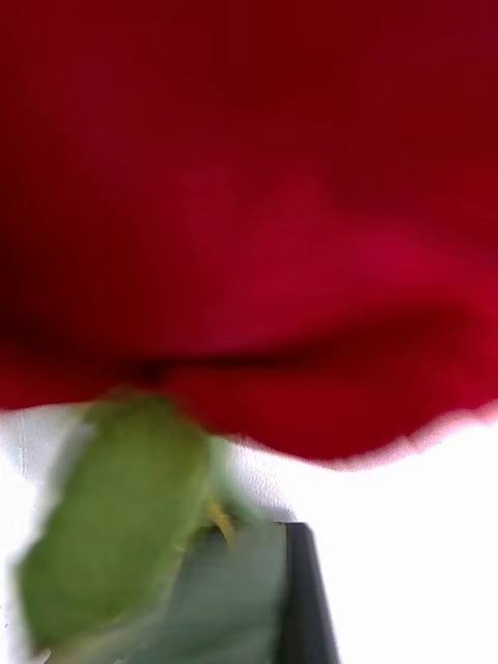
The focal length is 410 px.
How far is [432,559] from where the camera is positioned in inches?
3.84

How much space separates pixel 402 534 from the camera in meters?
0.096

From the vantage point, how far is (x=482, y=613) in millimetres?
101

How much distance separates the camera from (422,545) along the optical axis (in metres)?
0.097

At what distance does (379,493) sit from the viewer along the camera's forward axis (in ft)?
0.309

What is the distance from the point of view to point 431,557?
97 millimetres

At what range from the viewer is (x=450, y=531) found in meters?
0.096
